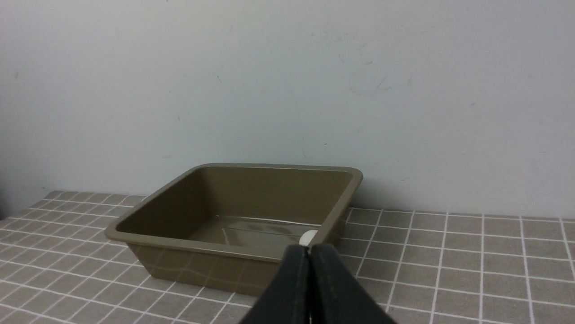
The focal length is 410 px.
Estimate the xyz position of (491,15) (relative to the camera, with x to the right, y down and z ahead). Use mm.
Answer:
(224, -177, 471)

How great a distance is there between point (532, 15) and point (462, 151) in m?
0.185

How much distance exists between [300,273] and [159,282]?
535 mm

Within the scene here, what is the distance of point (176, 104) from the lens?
68.6 centimetres

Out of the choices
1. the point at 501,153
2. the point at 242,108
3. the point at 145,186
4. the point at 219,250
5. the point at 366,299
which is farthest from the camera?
the point at 145,186

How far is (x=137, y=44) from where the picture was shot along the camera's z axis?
655 mm

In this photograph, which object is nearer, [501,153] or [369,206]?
[501,153]

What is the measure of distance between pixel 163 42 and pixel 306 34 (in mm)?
234

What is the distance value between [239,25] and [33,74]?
45.1cm

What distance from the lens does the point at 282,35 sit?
56.6 centimetres

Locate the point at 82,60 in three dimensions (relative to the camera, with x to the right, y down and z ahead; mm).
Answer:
(-369, -188, 709)

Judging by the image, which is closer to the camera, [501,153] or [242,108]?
[501,153]

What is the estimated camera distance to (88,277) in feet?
2.021

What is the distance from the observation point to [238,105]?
2.119 ft

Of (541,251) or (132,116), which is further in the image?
(132,116)

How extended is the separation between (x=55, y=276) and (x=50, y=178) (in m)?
0.353

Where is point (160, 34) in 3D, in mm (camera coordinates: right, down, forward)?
(-209, -208, 632)

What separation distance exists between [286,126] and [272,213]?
0.480 feet

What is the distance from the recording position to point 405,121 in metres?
0.568

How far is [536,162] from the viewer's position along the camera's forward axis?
0.538 metres

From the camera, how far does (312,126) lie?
24.44 inches

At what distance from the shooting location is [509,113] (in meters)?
0.517

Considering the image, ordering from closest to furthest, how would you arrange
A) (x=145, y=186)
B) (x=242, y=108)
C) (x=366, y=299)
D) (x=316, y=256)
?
(x=366, y=299) < (x=316, y=256) < (x=242, y=108) < (x=145, y=186)
